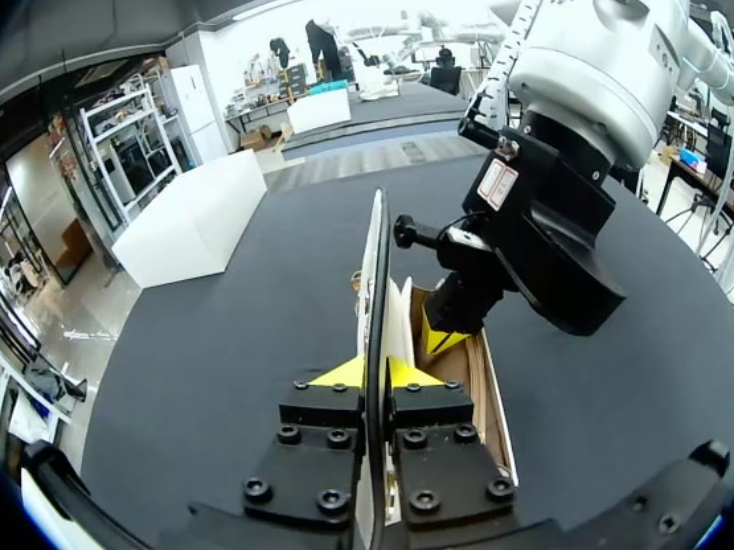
camera to point (251, 111) distance pls
A) 4.32m B) 2.35m
A
Would you say point (530, 136) is behind point (291, 25), depth-wise, from the camera's view?
A) Yes B) No
B
Please identify which of point (230, 77) and point (511, 436) is nearest the camera.
A) point (511, 436) B) point (230, 77)
A
In terms of distance to the camera, which is greater: point (258, 123) or point (175, 209)?
A) point (175, 209) B) point (258, 123)
B
